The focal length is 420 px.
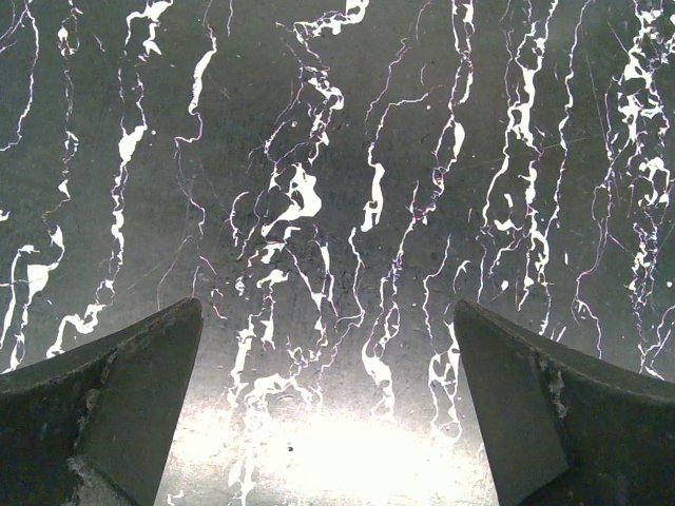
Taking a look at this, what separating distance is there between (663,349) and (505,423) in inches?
13.62

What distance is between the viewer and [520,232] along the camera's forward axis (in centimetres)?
33.1

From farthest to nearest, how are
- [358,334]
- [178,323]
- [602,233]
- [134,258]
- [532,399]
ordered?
[602,233] → [358,334] → [134,258] → [178,323] → [532,399]

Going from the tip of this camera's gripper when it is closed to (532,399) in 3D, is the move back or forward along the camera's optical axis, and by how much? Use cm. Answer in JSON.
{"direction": "back", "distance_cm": 5.6}

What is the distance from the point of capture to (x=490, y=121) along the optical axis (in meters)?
0.327

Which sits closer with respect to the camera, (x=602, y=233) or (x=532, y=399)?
(x=532, y=399)

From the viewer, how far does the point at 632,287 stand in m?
0.347

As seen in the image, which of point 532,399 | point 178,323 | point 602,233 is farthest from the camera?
point 602,233

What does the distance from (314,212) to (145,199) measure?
119 millimetres

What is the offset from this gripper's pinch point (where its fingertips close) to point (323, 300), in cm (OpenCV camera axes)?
(-0.4, 1.4, 15.6)

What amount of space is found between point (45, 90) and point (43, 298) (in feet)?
0.464

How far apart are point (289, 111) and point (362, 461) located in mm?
266

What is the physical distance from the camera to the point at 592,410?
0.071 metres

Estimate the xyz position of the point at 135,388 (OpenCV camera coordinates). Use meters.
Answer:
(-0.047, 0.032, 0.100)

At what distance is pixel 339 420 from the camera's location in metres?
0.307

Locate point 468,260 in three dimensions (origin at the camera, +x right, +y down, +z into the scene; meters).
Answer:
(0.109, 0.003, 0.324)

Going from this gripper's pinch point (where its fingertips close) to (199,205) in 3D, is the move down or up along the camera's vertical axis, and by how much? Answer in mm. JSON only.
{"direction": "up", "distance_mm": 55}

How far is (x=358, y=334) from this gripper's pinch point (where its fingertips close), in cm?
16.6

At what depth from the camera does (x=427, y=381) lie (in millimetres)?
318

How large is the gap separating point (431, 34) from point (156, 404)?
32.4cm

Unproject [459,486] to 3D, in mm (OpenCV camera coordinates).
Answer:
(102, 181, 322)

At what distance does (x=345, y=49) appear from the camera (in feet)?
1.014

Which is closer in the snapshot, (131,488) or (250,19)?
(131,488)

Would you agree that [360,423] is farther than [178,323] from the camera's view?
Yes

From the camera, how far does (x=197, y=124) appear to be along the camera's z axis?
11.50 inches

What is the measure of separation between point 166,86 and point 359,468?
0.312 m

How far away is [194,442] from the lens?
29.1 centimetres
